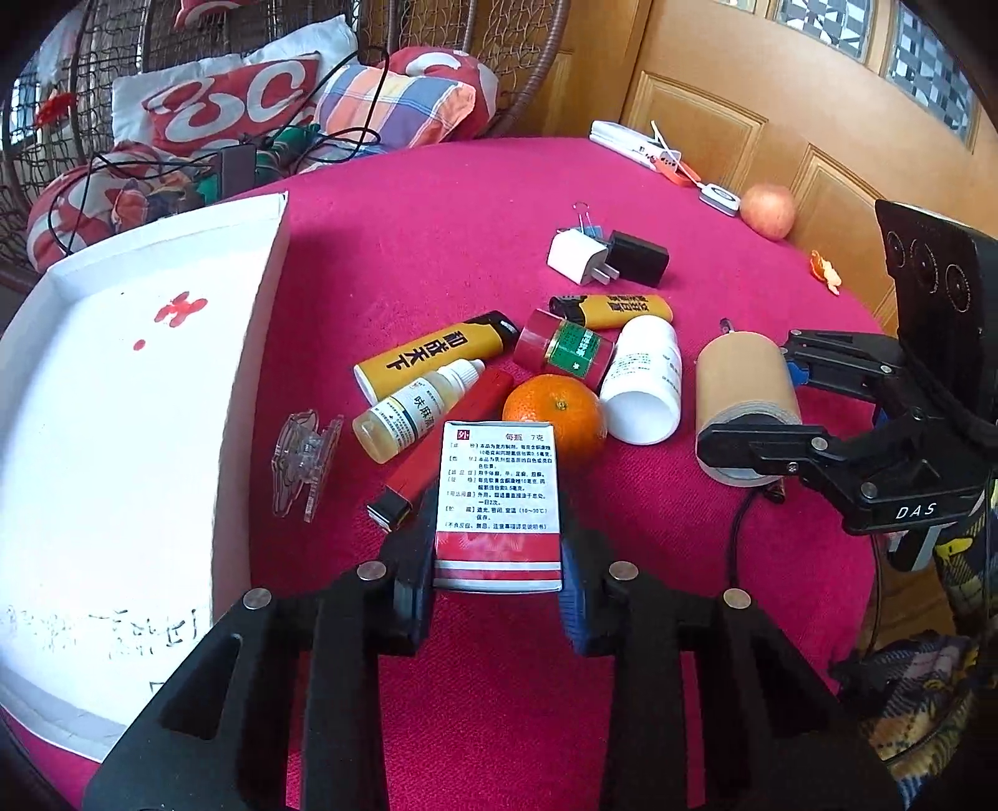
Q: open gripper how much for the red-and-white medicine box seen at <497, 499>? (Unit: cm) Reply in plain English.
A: For the red-and-white medicine box seen at <497, 499>, the width is 3.1cm.
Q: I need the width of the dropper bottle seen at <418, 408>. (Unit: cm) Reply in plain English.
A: A gripper closing on the dropper bottle seen at <418, 408> needs an opening of about 1.8cm.
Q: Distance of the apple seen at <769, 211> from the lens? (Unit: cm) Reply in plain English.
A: The depth of the apple seen at <769, 211> is 35.9cm.
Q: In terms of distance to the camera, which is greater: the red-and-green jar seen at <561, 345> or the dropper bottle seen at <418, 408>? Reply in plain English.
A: When the red-and-green jar seen at <561, 345> and the dropper bottle seen at <418, 408> are compared by camera distance, the farther is the red-and-green jar.
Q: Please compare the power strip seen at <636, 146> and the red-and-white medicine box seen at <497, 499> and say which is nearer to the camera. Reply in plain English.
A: In this photo, of the power strip seen at <636, 146> and the red-and-white medicine box seen at <497, 499>, the one closer to the camera is the red-and-white medicine box.
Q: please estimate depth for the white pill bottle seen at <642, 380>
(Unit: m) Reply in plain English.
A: The distance from the camera to the white pill bottle seen at <642, 380> is 0.143m.
